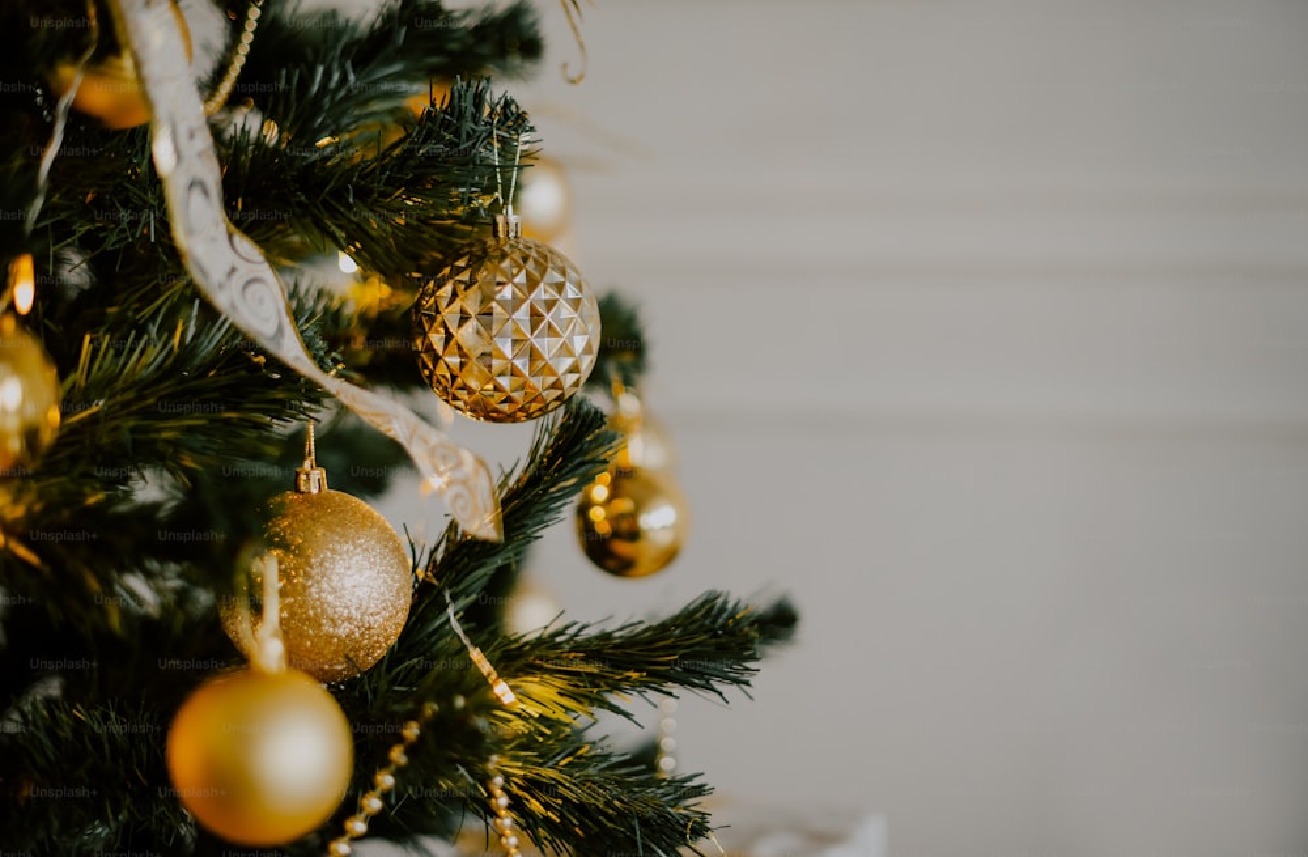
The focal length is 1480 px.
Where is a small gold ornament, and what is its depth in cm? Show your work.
Position in the image: (332, 578)
Edge pixels: (311, 432), (345, 678)
Size in pixels = √((345 - 311)² + (678 - 432)²) = 248 px
Actual size ≈ 8.0 cm
Depth = focal length · actual size / size in pixels = 1480 · 8.0 / 248 = 47.7 cm
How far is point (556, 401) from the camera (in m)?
0.536
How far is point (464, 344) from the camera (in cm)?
51.3
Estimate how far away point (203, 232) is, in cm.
42.1
